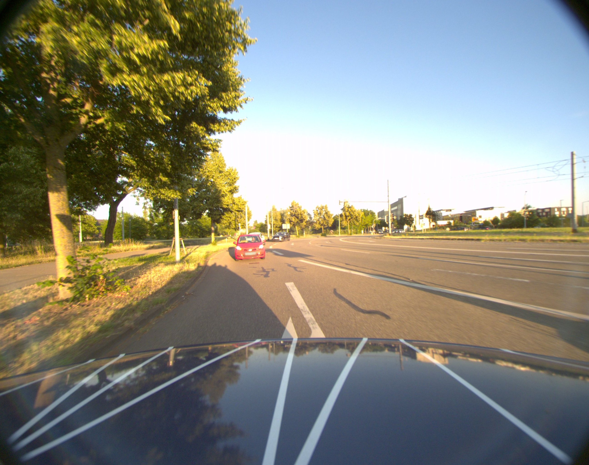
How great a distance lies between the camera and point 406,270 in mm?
7646

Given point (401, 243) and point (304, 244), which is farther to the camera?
point (304, 244)

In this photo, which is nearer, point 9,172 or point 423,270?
point 423,270

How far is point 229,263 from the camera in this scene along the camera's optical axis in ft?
37.3

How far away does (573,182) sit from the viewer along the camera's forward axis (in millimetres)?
21971

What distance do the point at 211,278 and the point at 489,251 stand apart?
1384cm

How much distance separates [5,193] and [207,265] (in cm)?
1317

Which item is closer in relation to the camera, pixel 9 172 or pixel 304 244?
pixel 9 172

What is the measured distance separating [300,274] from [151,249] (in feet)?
69.4

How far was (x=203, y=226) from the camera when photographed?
65527mm

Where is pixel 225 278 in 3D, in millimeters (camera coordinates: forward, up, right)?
(7649, -1615, -2601)

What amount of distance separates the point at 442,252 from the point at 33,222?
2405cm

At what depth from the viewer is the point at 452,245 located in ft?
49.0

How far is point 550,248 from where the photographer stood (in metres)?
11.1

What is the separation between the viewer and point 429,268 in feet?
25.2

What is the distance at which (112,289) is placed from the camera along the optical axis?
558 centimetres

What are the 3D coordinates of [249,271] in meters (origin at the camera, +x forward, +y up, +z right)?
(8.76, -1.57, -1.94)

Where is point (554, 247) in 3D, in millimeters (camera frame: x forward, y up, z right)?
(11273, -690, 14081)

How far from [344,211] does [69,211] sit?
59227mm

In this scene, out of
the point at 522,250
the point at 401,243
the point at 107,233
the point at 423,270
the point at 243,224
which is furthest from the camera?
the point at 243,224

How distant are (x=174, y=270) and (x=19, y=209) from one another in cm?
1154

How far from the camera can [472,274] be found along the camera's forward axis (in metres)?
6.61

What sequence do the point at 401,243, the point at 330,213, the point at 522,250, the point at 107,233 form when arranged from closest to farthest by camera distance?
the point at 522,250, the point at 401,243, the point at 107,233, the point at 330,213
